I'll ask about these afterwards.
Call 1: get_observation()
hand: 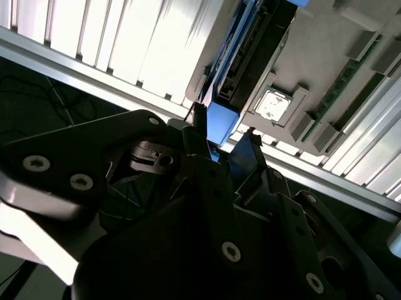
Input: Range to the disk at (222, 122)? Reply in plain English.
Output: The disk at (222, 122) sits 165 mm from the camera.
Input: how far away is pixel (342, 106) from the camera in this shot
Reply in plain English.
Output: From the lens, pixel (342, 106) is about 307 mm away.
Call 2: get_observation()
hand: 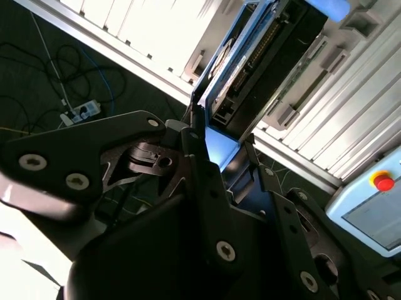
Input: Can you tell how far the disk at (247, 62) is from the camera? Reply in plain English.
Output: The disk at (247, 62) is at a depth of 122 mm.
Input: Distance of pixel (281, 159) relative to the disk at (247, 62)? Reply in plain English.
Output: A string stretched from the disk at (247, 62) to pixel (281, 159) would measure 398 mm.
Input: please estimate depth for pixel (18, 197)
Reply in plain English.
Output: Relative to the camera, pixel (18, 197) sits at a depth of 62 mm.
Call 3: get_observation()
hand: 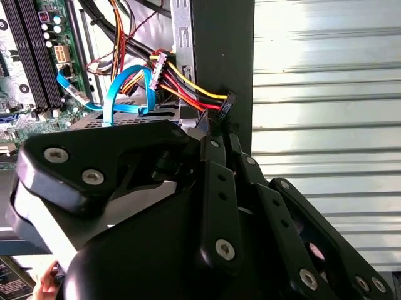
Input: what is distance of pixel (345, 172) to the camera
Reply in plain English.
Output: Pixel (345, 172) sits 386 mm from the camera.
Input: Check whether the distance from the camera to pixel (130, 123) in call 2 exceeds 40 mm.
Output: yes
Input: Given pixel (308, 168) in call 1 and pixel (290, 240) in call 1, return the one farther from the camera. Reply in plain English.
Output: Measured from the camera, the farther of pixel (308, 168) in call 1 and pixel (290, 240) in call 1 is pixel (308, 168) in call 1.
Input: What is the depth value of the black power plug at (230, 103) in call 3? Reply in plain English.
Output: The black power plug at (230, 103) in call 3 lies at roughly 160 mm from the camera.
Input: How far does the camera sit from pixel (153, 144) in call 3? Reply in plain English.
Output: From where the picture was taken, pixel (153, 144) in call 3 is about 100 mm away.
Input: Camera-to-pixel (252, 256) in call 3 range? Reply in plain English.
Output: The camera is separated from pixel (252, 256) in call 3 by 76 mm.
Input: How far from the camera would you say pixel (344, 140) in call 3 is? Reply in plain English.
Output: The estimated depth of pixel (344, 140) in call 3 from the camera is 364 mm.
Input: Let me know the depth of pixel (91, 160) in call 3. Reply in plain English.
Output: Pixel (91, 160) in call 3 appears at a camera distance of 75 mm.
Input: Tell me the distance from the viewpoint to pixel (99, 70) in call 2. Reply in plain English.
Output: Pixel (99, 70) in call 2 sits 1251 mm from the camera.
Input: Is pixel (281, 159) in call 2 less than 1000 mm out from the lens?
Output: yes
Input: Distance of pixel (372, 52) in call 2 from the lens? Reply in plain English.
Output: The camera is separated from pixel (372, 52) in call 2 by 387 mm.
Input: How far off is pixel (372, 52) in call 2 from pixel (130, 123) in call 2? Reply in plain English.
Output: distance from pixel (130, 123) in call 2 to pixel (372, 52) in call 2 is roughly 439 mm
